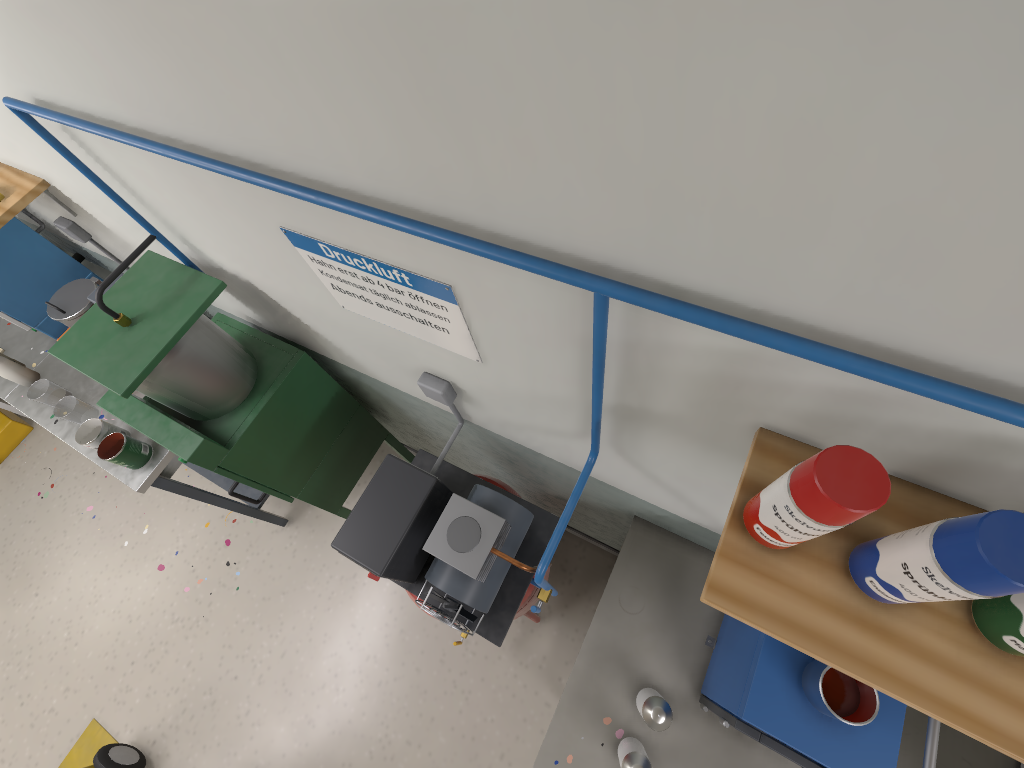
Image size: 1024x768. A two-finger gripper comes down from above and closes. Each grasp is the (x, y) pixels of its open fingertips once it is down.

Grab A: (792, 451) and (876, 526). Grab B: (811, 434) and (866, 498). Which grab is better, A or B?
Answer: A

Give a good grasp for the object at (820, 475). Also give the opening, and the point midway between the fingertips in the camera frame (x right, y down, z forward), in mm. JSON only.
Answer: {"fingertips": [[801, 450], [866, 529]], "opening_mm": 80, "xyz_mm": [289, 94, 425]}

